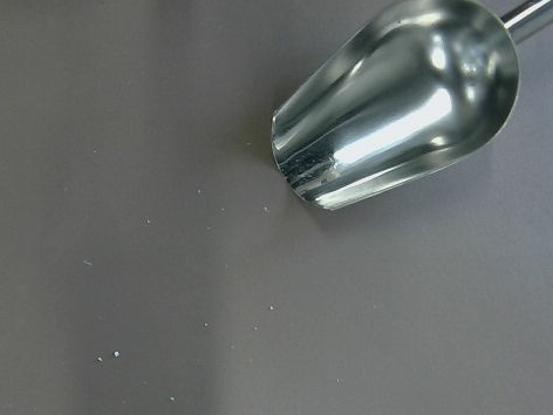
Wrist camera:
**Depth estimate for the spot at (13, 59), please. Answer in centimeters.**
35.4 centimeters

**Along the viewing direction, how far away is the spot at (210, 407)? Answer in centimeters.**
33.9 centimeters

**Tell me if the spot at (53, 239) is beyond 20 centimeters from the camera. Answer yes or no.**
yes

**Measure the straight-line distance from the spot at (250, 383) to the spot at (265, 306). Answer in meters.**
0.050 meters

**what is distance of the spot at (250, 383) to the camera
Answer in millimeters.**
339 millimeters

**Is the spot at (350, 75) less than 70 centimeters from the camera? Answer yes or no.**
yes

